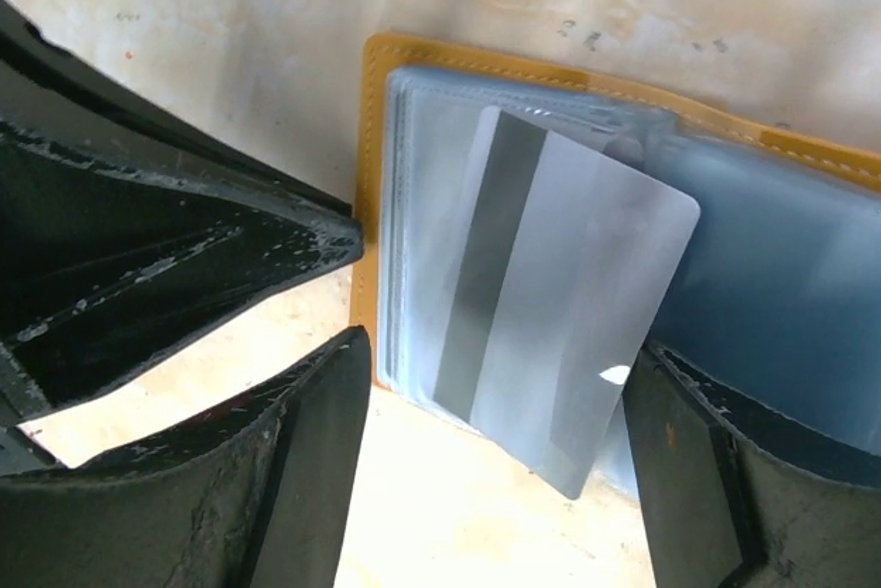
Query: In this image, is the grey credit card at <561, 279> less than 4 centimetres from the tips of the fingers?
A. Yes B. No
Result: A.
